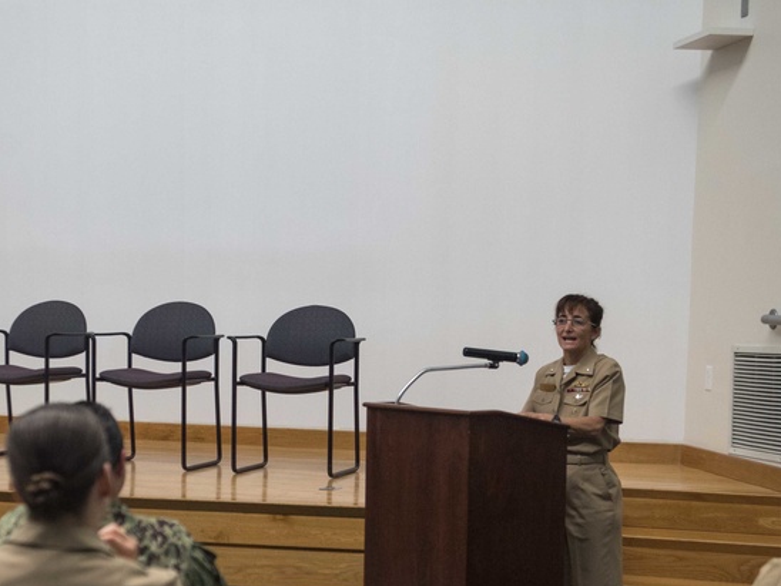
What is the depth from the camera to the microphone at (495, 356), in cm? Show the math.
Edge pixels: (462, 354), (529, 358)
True size parallel to the image plane ≈ 21.6 cm
Apparent size = √((529 - 462)² + (358 - 354)²) = 67 px
Focal length ≈ 1340 px
Depth = focal length × true size / apparent size = 1340 × 21.6 / 67 = 432.0 cm
